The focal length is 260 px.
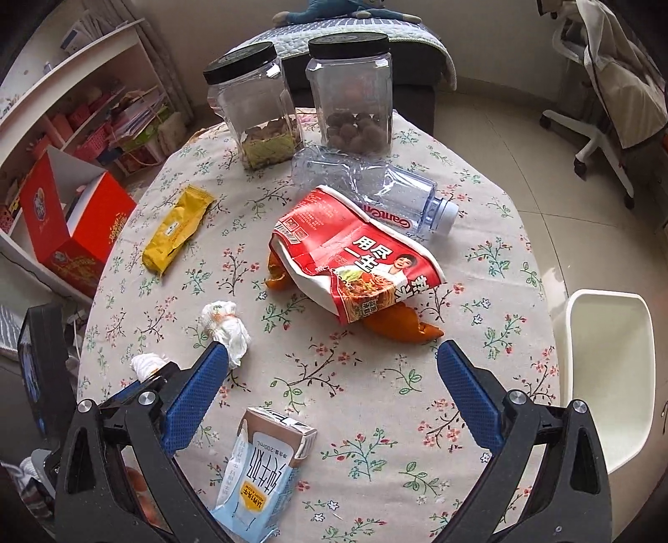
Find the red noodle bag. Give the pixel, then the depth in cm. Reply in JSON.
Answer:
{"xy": [355, 259], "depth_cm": 19.9}

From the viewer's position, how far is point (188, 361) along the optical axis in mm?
218

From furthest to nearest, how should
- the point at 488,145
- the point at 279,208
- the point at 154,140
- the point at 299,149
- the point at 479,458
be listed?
the point at 154,140
the point at 488,145
the point at 299,149
the point at 279,208
the point at 479,458

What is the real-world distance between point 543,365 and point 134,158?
148.0 centimetres

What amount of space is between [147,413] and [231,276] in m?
0.21

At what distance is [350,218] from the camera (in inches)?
8.84

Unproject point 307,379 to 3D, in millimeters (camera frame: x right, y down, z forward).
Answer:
(-21, 87, 198)

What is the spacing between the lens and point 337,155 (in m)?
0.26

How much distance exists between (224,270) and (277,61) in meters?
0.25

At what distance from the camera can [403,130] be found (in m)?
0.33

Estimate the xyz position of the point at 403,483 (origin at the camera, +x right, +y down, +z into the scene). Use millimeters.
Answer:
(54, 163, 145)

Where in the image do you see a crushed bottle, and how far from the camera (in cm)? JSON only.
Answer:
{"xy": [376, 192], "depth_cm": 22.6}

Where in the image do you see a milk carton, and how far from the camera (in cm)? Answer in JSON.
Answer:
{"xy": [263, 464], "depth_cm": 14.6}

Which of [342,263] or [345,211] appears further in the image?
[345,211]

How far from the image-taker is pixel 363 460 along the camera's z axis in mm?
160

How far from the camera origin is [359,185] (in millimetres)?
234

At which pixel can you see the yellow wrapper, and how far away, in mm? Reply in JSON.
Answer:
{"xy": [178, 226], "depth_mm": 297}

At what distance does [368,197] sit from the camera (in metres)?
0.23

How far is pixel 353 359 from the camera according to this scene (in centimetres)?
20.0

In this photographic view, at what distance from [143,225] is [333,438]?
1.325ft
